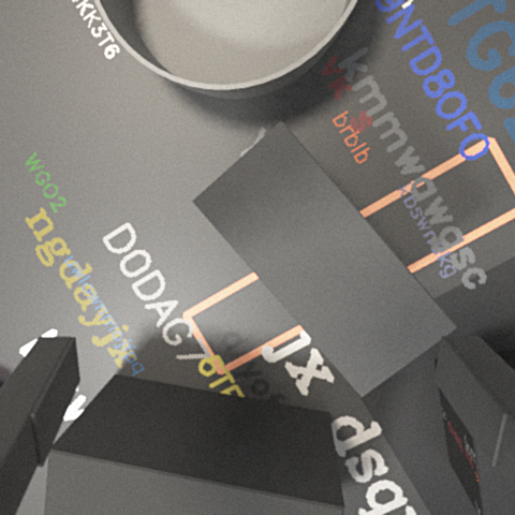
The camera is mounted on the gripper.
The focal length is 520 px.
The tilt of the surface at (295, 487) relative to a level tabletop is 90°.
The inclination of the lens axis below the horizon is 80°.
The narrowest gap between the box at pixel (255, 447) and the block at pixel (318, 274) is 4.6 centimetres.
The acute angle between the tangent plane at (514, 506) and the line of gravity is 90°.
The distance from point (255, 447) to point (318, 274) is 9.4 centimetres.
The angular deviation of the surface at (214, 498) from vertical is 90°.
